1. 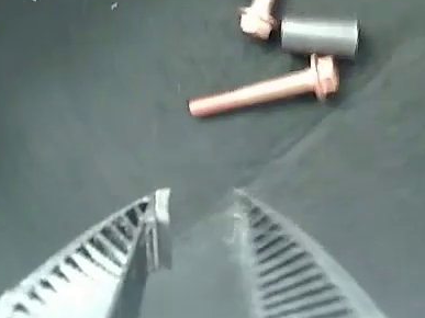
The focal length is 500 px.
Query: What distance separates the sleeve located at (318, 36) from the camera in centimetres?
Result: 20.7 centimeters
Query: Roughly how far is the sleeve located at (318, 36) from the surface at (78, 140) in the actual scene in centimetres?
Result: 14.3 centimeters
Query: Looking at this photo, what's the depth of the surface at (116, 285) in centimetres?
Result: 9.3 centimeters
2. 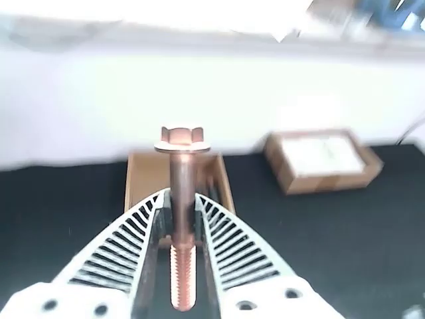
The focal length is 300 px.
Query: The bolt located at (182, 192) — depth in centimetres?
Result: 12.5 centimeters
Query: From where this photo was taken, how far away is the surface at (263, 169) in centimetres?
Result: 62.8 centimeters
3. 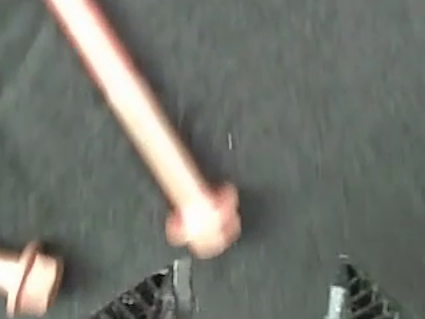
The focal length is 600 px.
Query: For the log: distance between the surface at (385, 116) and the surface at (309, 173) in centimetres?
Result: 2.3 centimeters
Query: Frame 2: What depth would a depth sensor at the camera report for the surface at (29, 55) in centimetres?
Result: 38.5 centimeters
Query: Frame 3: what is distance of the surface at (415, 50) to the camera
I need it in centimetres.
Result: 13.5 centimeters
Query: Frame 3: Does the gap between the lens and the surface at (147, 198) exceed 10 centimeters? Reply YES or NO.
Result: YES
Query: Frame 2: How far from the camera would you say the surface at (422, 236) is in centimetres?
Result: 57.4 centimeters
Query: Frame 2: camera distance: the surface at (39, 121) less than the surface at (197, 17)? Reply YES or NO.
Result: NO
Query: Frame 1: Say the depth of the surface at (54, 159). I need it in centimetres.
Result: 28.3 centimeters
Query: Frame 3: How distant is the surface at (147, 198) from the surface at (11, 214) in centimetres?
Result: 3.6 centimeters
